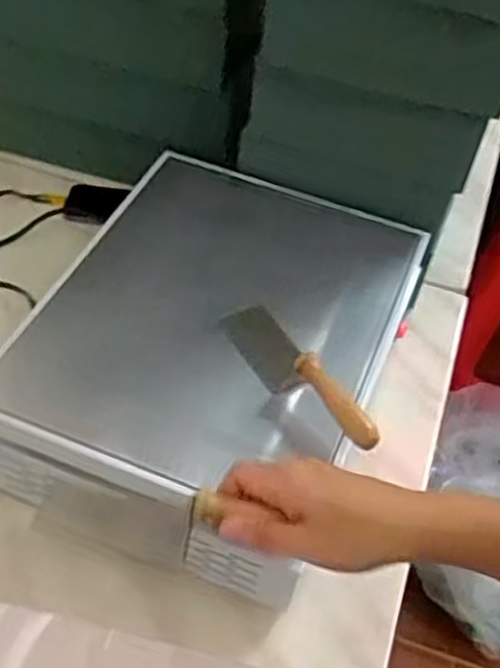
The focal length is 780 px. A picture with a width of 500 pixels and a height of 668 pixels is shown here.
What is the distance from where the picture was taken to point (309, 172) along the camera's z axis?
857mm

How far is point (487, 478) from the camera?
1.282 m

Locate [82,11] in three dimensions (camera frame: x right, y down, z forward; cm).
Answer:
(-19.1, -36.0, 90.3)

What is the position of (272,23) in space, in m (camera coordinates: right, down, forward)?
(0.019, -0.288, 0.758)

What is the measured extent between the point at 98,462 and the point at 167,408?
0.087 meters

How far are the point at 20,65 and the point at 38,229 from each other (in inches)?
7.70

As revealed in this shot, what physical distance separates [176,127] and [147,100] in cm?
5.0

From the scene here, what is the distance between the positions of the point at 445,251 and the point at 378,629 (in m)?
0.629

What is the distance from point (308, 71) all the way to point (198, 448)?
381mm

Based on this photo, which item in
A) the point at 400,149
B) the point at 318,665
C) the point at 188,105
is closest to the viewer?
the point at 318,665

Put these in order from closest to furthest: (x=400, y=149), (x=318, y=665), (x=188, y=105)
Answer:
(x=318, y=665) → (x=400, y=149) → (x=188, y=105)

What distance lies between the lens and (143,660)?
0.645 meters

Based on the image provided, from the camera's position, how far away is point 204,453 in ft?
2.155

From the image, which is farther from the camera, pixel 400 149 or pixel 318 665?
pixel 400 149

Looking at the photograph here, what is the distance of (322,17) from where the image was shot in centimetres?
75.2

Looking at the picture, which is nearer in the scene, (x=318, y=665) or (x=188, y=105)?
(x=318, y=665)

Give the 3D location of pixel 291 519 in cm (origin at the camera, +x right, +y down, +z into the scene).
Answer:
(2.4, 10.7, 44.2)

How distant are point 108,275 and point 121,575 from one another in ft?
0.971

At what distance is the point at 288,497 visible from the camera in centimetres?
44.4

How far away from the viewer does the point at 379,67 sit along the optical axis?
2.570ft

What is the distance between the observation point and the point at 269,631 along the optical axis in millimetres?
669

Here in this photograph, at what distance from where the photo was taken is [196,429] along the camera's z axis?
0.663m
